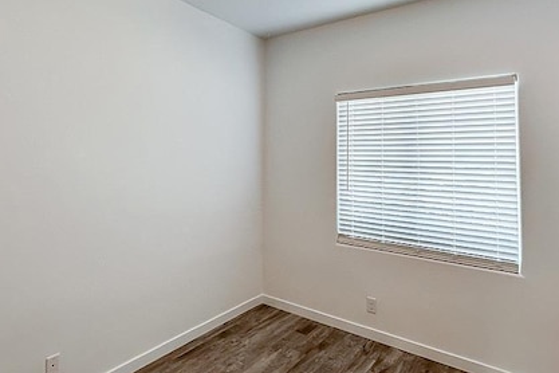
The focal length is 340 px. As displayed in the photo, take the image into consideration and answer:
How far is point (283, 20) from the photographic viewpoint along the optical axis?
290 centimetres

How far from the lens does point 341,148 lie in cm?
301

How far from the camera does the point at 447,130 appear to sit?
8.17ft

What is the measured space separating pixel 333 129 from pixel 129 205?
5.85 ft

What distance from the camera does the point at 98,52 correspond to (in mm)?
2038

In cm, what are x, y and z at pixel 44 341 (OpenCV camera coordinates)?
(-130, 85, 193)

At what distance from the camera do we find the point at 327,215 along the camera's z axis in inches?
122

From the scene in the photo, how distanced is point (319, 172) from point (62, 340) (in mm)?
2208

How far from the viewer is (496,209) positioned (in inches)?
92.4

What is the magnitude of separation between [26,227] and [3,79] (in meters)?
0.78

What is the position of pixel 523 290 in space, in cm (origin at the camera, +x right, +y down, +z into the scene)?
(154, 64, 229)

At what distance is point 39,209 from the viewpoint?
1848 millimetres

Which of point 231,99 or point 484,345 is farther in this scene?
point 231,99

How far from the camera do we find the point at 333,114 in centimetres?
302

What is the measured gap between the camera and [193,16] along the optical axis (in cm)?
264

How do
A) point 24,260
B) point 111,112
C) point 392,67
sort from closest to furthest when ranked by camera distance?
point 24,260 → point 111,112 → point 392,67

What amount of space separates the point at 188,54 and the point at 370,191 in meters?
1.86

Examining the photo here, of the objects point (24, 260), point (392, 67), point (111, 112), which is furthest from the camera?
point (392, 67)

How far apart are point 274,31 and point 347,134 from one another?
4.06ft

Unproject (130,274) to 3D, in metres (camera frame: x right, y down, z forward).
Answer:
(-1.01, 0.58, 2.34)

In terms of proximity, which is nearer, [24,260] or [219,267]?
[24,260]

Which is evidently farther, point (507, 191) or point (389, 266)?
point (389, 266)

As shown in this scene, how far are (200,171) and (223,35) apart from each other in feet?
4.04
